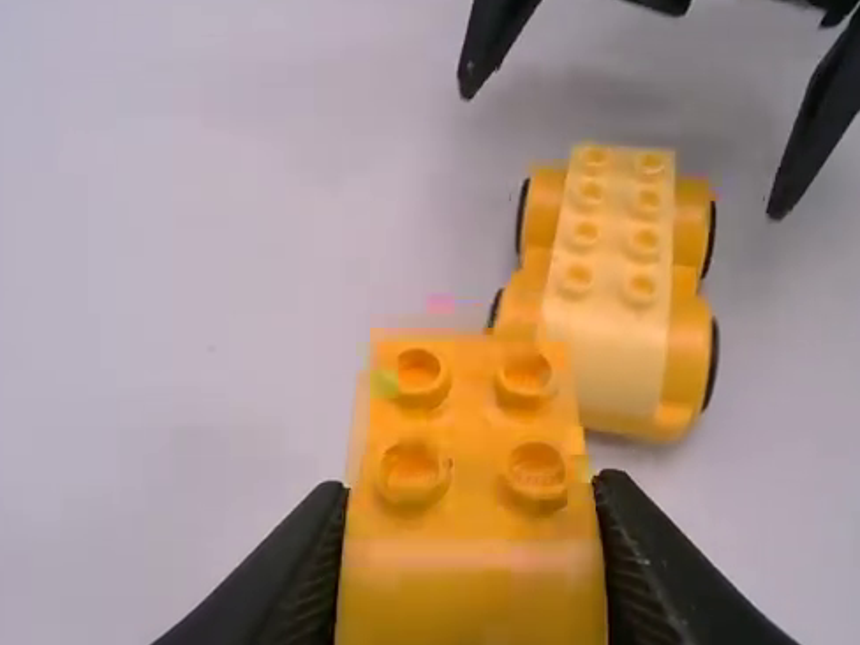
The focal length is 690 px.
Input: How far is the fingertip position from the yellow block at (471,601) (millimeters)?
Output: 16 mm
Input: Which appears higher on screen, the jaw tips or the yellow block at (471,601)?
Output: the jaw tips
